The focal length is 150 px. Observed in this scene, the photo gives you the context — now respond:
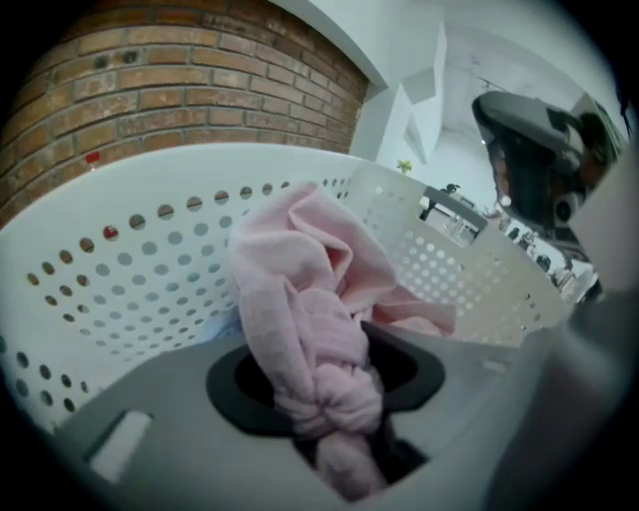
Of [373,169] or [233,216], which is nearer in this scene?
[233,216]

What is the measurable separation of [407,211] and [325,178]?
106mm

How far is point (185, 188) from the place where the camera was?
2.38 inches

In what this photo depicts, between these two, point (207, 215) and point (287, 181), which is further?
point (287, 181)

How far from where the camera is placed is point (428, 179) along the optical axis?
4.506 meters

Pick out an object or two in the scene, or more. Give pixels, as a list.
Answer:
- pink garment [299, 298]

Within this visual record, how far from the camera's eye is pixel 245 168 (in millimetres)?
81

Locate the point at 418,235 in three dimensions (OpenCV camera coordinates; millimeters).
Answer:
(119, -17, 164)

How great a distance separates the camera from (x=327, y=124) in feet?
2.067

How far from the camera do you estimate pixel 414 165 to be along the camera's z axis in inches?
117.14

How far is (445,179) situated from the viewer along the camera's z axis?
4128 mm

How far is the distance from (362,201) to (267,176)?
0.129 metres

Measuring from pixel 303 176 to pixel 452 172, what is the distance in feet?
21.217

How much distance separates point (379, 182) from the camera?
17.4 cm

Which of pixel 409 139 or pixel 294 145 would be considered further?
pixel 409 139

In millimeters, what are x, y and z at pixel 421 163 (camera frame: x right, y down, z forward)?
(2987, -2557, 3628)

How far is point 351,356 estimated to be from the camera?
80 millimetres

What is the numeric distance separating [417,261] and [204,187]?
221 millimetres
